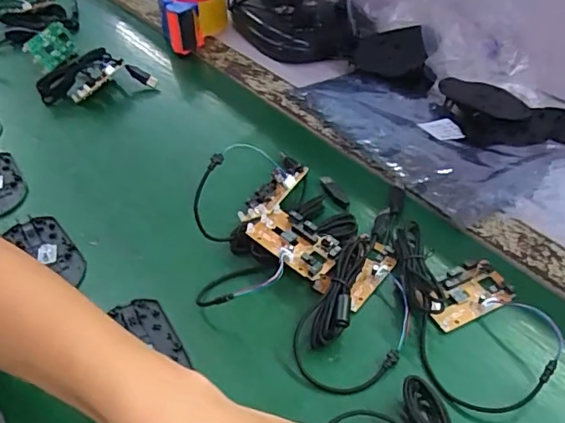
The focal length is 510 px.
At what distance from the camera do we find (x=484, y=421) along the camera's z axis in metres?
0.348

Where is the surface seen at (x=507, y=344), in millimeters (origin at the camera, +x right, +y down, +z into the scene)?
(175, 104, 388)

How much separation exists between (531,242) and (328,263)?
0.649 feet

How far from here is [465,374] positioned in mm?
371

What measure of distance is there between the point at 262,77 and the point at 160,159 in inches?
7.57

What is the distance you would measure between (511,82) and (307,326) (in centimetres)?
47.0

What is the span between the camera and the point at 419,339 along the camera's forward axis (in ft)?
1.303

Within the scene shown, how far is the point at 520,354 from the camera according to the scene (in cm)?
38.0

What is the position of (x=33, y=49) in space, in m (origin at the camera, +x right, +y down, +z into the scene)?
(-0.352, -0.228, 0.740)

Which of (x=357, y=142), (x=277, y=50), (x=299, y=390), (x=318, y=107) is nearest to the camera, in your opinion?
(x=299, y=390)

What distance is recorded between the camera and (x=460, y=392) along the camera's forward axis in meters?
0.358

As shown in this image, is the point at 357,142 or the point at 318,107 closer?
the point at 357,142

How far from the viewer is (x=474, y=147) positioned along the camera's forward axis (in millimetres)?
579

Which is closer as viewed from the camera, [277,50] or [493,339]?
[493,339]

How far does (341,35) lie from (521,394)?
0.551m

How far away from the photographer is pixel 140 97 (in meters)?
0.689

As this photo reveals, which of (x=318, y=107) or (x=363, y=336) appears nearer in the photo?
(x=363, y=336)

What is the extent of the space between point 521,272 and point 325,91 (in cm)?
33.3

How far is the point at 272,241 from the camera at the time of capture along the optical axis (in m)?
0.445

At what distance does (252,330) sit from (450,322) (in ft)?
0.521

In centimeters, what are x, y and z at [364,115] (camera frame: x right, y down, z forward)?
(9.8, -11.3, 61.3)

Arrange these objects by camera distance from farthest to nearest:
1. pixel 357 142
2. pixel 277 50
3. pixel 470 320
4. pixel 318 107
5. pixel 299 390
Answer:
pixel 277 50 → pixel 318 107 → pixel 357 142 → pixel 470 320 → pixel 299 390

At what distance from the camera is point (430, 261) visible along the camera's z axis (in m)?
0.439
